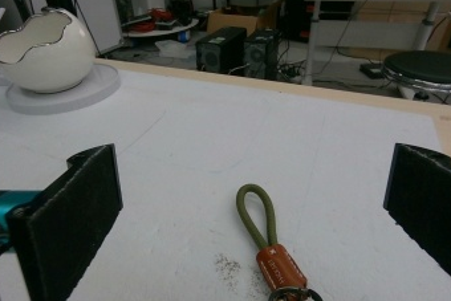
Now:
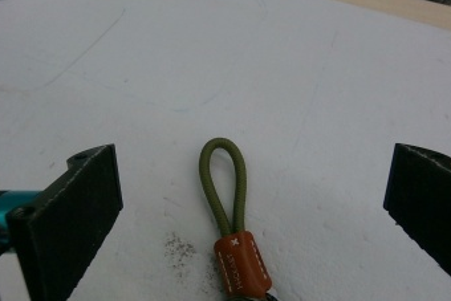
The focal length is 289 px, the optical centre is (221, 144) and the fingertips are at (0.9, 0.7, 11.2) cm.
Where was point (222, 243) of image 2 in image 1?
[262, 254]
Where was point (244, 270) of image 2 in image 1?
[284, 270]
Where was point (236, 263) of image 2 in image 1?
[276, 265]
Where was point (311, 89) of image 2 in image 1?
[312, 153]
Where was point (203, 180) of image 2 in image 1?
[240, 212]
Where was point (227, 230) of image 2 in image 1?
[264, 245]
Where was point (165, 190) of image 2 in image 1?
[210, 225]
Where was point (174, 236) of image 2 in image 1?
[222, 257]
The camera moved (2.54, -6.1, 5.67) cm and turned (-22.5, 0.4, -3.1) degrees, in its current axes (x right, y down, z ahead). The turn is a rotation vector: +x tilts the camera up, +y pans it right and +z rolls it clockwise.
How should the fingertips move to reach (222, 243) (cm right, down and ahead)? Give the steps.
In image 1: (262, 254)
Lens distortion: small
Corrected for the turn = (262, 254) rotated by (22.5, -0.4, 3.1) degrees = (255, 137)
Parallax in y = 137 - 243 = -106 px
Pixels from centre = 137 - 144 = -7 px
Depth = (focal length * move down - pixels from centre * move ahead) / parallax = (289 * (-6.1) - (-7) * 5.67) / (-106) = (-1762.9 - (-39.69)) / (-106) = -1723.21 / (-106) = 16.3 cm
Right of the camera = (x - centre x) * depth / focal length = (222 - 221) * 16.3 / 289 = 0.1 cm
Down from the camera = (y - centre y) * depth / focal length = (243 - 144) * 16.3 / 289 = 5.6 cm
Offset = (right, down, depth) - fingertips = (0.1, 5.6, 16.3) - (0.9, 0.7, 11.2) = (-0.8, 4.9, 5.1) cm
Between the fingers? no
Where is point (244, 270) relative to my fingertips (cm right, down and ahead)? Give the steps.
In image 1: (284, 270)
Lens distortion: small
Corrected for the turn = (284, 270) rotated by (22.5, -0.4, 3.1) degrees = (273, 152)
Parallax in y = 152 - 270 = -118 px
Pixels from centre = 152 - 144 = 8 px
Depth = (focal length * move down - pixels from centre * move ahead) / parallax = (289 * (-6.1) - 8 * 5.67) / (-118) = (-1762.9 - 45.36) / (-118) = -1808.26 / (-118) = 15.3 cm
Right of the camera = (x - centre x) * depth / focal length = (244 - 221) * 15.3 / 289 = 1.2 cm
Down from the camera = (y - centre y) * depth / focal length = (270 - 144) * 15.3 / 289 = 6.7 cm
Offset = (right, down, depth) - fingertips = (1.2, 6.7, 15.3) - (0.9, 0.7, 11.2) = (0.3, 6.0, 4.1) cm
Between the fingers? no
